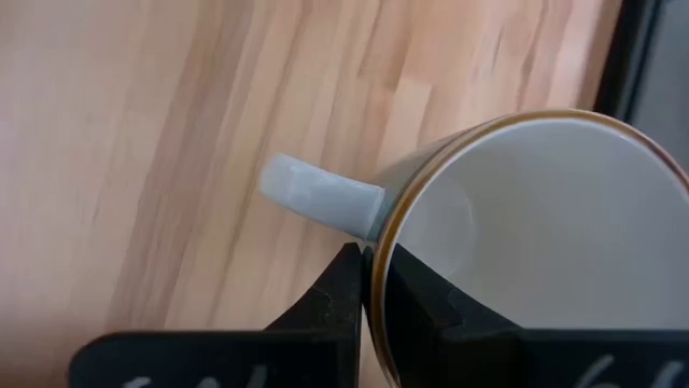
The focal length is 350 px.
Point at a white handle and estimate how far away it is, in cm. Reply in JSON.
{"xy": [331, 198], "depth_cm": 10.5}
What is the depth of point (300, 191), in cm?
10.6
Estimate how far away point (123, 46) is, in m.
0.175
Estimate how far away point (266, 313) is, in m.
0.204
